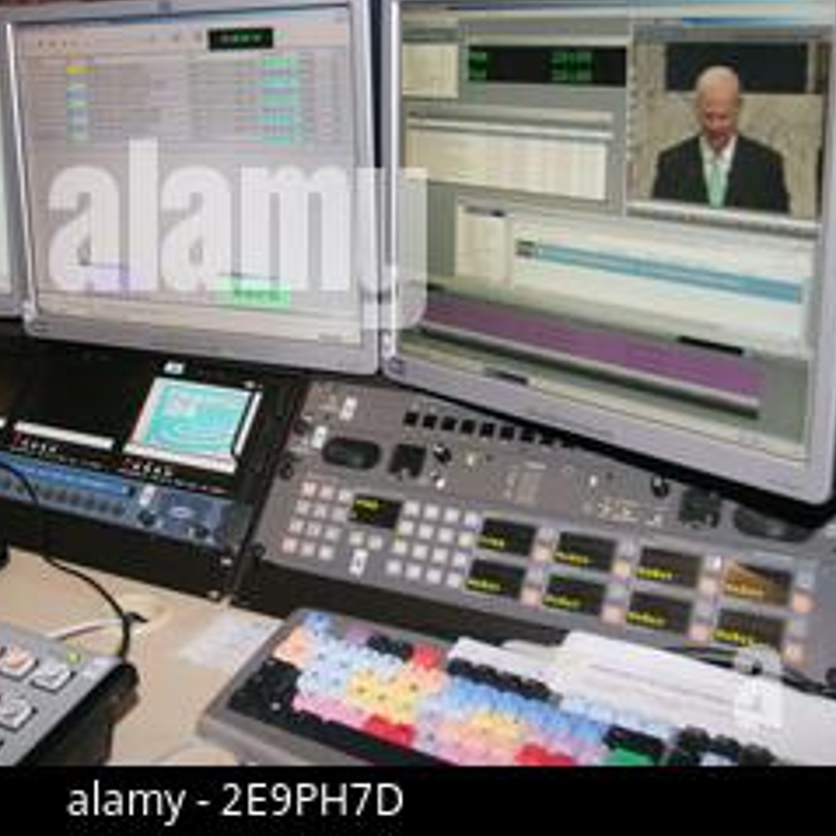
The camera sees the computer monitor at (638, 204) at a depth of 53.8 inches.
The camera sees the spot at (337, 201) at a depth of 62.4 inches.
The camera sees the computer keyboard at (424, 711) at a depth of 50.8 inches.
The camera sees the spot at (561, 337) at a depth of 56.6 inches.
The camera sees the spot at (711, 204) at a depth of 52.1 inches.
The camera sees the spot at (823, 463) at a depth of 50.2 inches.
